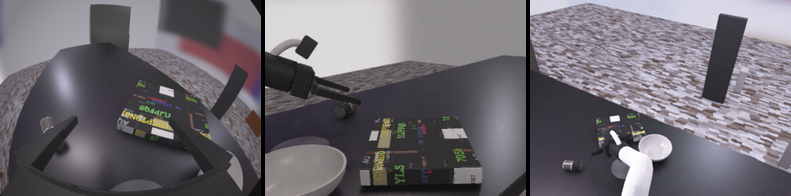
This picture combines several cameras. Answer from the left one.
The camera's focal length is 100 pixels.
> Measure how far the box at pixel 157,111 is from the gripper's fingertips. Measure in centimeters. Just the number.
11.2
